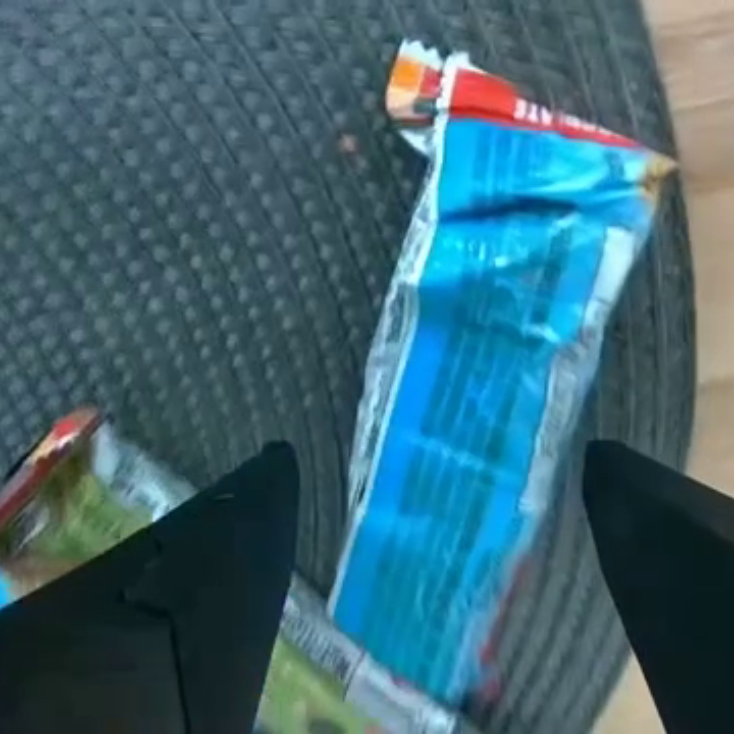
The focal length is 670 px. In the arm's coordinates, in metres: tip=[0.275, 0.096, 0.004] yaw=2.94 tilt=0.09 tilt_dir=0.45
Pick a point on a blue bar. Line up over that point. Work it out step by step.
Blue bar: at (510, 427)
Going straight down, the gripper lands at: (458, 480)
Offset right in the image: about 0.007 m
Offset up in the image: about 0.014 m
Image right, in the arm's axes = (cos(yaw), sin(yaw)) = (cos(2.94), sin(2.94)) = (-0.980, 0.200)
Image up, in the arm's axes = (-sin(yaw), cos(yaw)) = (-0.200, -0.980)
Move = offset right * image right + offset up * image up = 0.007 * (-0.980, 0.200) + 0.014 * (-0.200, -0.980) = (-0.010, -0.012) m
New position = tip + move = (0.275, 0.096) + (-0.010, -0.012) = (0.265, 0.084) m
Length of the move = sqrt((-0.010)^2 + (-0.012)^2) = 0.016 m
Already lined up (within 0.02 m)? 0.016 < 0.02, so yes
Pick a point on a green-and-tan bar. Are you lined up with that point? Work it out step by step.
Green-and-tan bar: at (80, 533)
Going straight down, the gripper lands at: (458, 480)
Offset right in the image: about -0.066 m
Offset up in the image: about -0.012 m
Image right, in the arm's axes = (cos(yaw), sin(yaw)) = (cos(2.94), sin(2.94)) = (-0.980, 0.200)
Image up, in the arm's axes = (-sin(yaw), cos(yaw)) = (-0.200, -0.980)
Move = offset right * image right + offset up * image up = -0.066 * (-0.980, 0.200) + (-0.012) * (-0.200, -0.980) = (0.067, -0.001) m
New position = tip + move = (0.275, 0.096) + (0.067, -0.001) = (0.342, 0.095) m
Length of the move = sqrt(0.067^2 + (-0.001)^2) = 0.067 m
Lined up (within 0.02 m)? 0.067 >= 0.02, so no
